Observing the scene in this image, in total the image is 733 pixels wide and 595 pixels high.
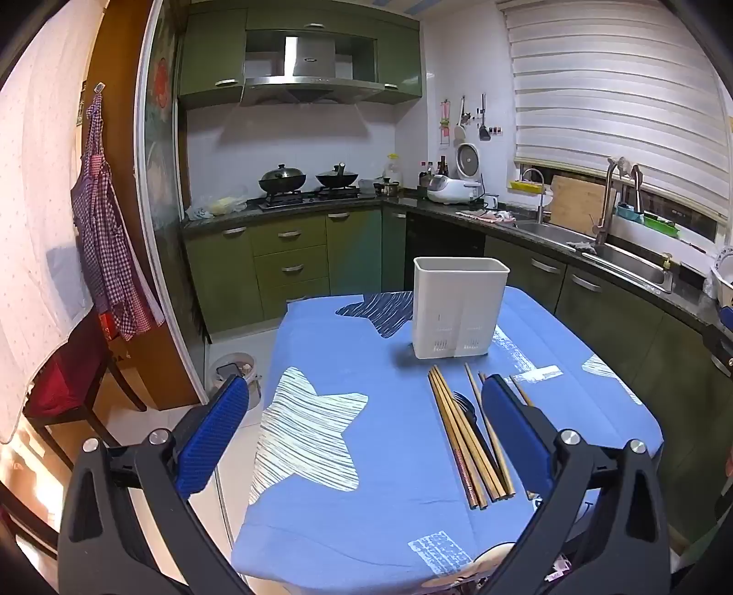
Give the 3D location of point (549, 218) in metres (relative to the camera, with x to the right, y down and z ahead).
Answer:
(0.968, -0.425, 1.199)

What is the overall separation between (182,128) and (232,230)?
2.941 ft

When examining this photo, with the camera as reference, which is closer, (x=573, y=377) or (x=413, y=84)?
(x=573, y=377)

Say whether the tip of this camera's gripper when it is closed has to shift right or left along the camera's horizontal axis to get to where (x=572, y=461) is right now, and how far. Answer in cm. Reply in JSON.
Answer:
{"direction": "right", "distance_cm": 5.6}

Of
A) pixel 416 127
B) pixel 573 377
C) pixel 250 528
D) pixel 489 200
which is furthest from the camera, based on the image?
pixel 416 127

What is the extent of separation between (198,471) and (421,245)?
1.545 meters

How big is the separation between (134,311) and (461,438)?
1.163m

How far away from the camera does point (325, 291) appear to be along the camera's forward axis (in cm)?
189.0

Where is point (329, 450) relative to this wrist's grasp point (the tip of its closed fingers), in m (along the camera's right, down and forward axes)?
(-0.041, 0.143, 0.167)

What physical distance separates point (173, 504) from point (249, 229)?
5.339 feet

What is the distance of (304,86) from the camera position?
4.484 feet

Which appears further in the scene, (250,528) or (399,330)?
(399,330)

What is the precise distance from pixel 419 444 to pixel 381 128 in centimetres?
242.4

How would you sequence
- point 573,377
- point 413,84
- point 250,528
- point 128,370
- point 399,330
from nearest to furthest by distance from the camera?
point 250,528 < point 573,377 < point 399,330 < point 128,370 < point 413,84

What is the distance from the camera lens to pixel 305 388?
0.395m

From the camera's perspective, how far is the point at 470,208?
1.418 metres

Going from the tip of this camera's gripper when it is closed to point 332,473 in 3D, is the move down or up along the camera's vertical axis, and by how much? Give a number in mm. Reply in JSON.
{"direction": "down", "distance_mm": 158}

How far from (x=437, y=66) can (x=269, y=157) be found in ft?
4.882

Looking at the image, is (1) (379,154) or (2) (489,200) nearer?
(2) (489,200)

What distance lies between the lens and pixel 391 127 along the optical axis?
2.122m

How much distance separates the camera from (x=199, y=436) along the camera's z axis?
0.069m

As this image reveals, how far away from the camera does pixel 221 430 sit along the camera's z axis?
0.082m

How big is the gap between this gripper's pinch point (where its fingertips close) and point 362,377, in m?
0.297

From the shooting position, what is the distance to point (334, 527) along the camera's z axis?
20.8 cm

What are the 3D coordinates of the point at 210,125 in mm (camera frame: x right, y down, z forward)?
(-1091, -1245, 1504)

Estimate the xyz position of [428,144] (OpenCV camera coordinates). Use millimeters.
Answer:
(481, -1170, 1855)

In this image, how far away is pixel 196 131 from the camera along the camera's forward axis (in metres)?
1.473
